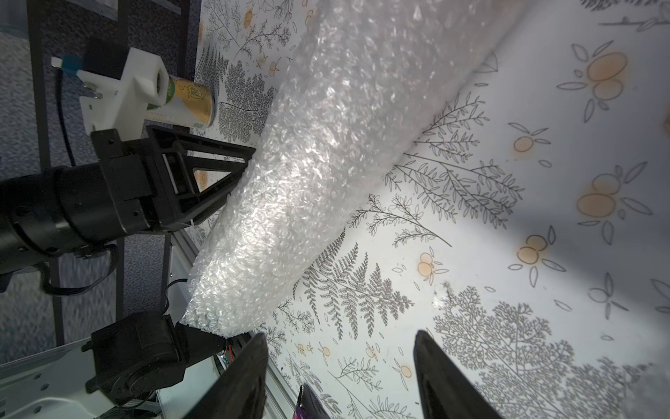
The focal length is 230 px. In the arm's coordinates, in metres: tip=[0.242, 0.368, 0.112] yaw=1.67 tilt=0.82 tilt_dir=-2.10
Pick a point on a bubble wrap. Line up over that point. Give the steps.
Bubble wrap: pixel (385, 57)
Spot straight below the gripper: (429, 284)
Error right in the picture ≈ 0.004 m
Error up in the picture ≈ 0.118 m
Picture right, in the arm's axes = (cos(yaw), sin(yaw)) = (cos(1.67), sin(1.67)) = (-0.099, 0.995)
Picture up, in the arm's axes = (-sin(yaw), cos(yaw)) = (-0.995, -0.099)
Move = error right × picture right + error up × picture up = 0.004 × (-0.099, 0.995) + 0.118 × (-0.995, -0.099) = (-0.118, -0.008) m
New position = tip + move = (0.242, 0.368) + (-0.118, -0.008) = (0.124, 0.360) m
Distance to move = √((-0.118)² + (-0.008)²) = 0.118 m
Already lined up (within 0.02 m)? 0.118 ≥ 0.02, so no
